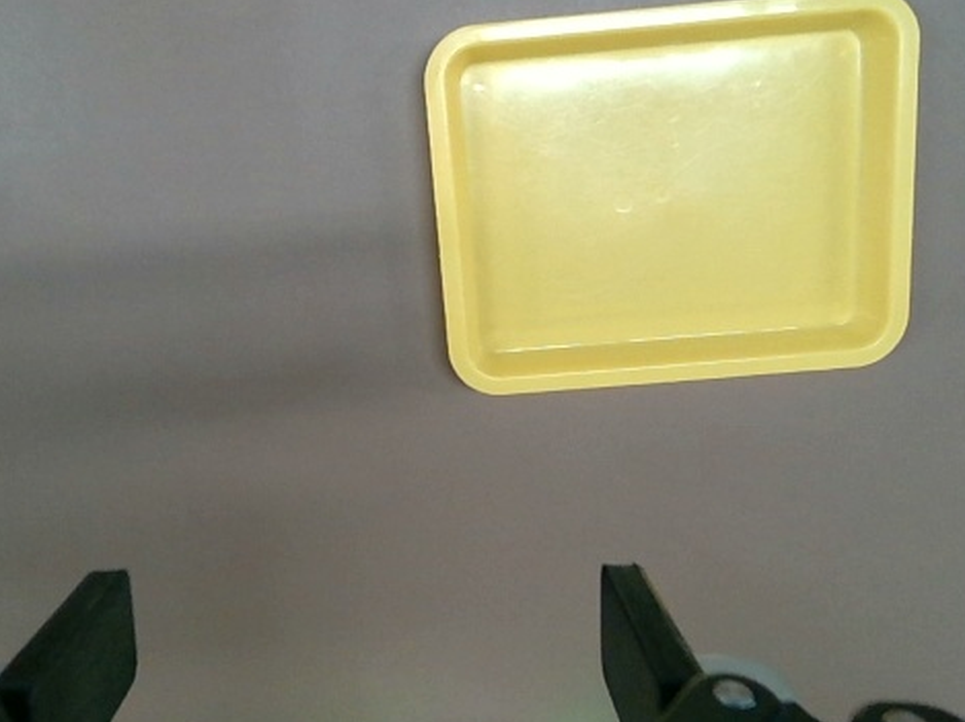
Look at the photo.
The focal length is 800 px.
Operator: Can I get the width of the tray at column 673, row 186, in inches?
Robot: It measures about 13.1 inches.
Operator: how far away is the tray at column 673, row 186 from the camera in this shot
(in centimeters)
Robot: Maybe 58.0 centimeters.
